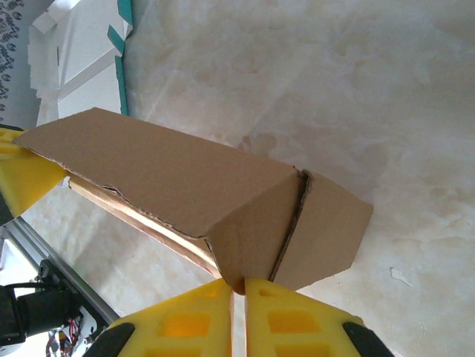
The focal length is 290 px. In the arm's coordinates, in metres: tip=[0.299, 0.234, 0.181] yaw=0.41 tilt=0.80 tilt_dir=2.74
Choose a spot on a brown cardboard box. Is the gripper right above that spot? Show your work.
Brown cardboard box: pixel (245, 215)
Going straight down, the gripper lands at: (296, 268)
Gap right in the picture ≈ 0.007 m (measured parallel to the ground, though from here the point appears left of the landing spot)
Gap up in the picture ≈ 0.024 m
Picture right, in the arm's axes = (cos(yaw), sin(yaw)) = (cos(0.41), sin(0.41)) = (0.917, 0.399)
Picture up, in the arm's axes = (-sin(yaw), cos(yaw)) = (-0.399, 0.917)
Move = gap right * picture right + gap up * picture up = 0.007 * (0.917, 0.399) + 0.024 * (-0.399, 0.917) = (-0.003, 0.025) m
Target = tip + move = (0.299, 0.234) + (-0.003, 0.025) = (0.296, 0.259) m
Length of the move = sqrt((-0.003)^2 + 0.025^2) = 0.025 m
Lined up (within 0.02 m)? 0.025 >= 0.02, so no
